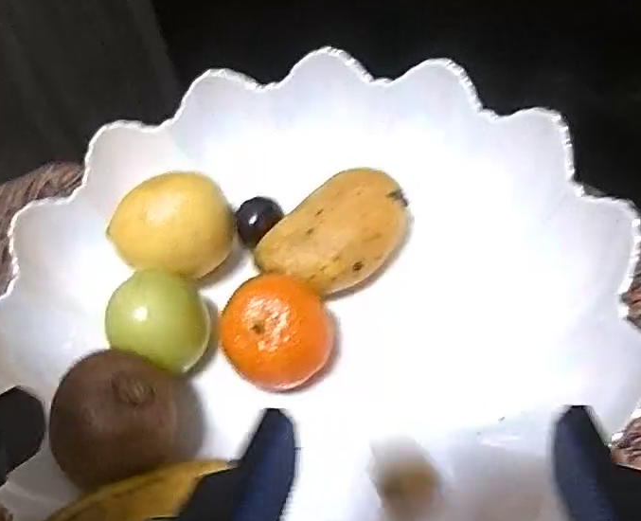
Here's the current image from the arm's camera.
Distance of pixel <83, 156> from the lens in centimetres? Roughly is fine.
Seen from the camera, pixel <83, 156> lies at a depth of 59 cm.
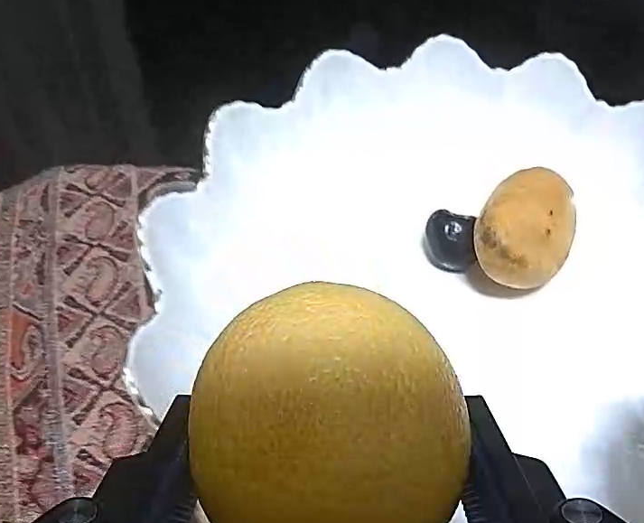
Distance of pixel <147, 251> from the lens in centimetres? Roughly is fine.
Seen from the camera, pixel <147, 251> lies at a depth of 20 cm.
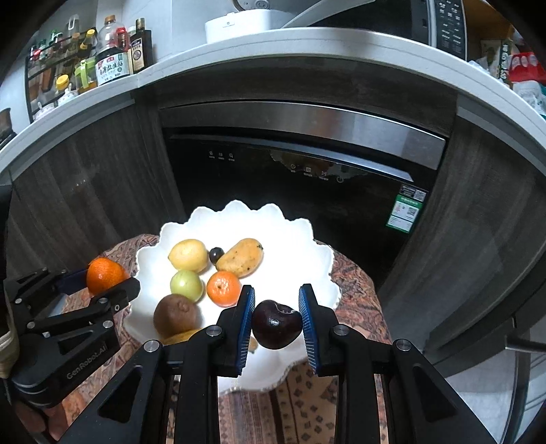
Distance of pixel <271, 268> from the lens in centimetres? Roughly is fine.
Seen from the camera, pixel <271, 268> lies at a depth of 32 cm.
